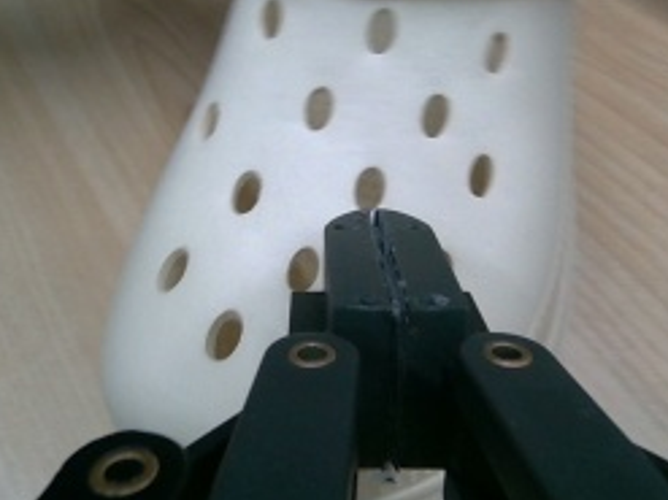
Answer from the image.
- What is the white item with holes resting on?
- It is resting on a light surface with a wood-grain look.
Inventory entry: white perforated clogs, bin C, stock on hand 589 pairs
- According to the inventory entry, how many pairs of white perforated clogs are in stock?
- 589 pairs
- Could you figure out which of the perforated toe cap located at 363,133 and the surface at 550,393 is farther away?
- the perforated toe cap located at 363,133
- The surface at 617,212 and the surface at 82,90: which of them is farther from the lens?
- the surface at 82,90
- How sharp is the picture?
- The picture is somewhat soft and low in resolution, without crisp fine detail.
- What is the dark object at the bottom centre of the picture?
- A black two-jawed gripper
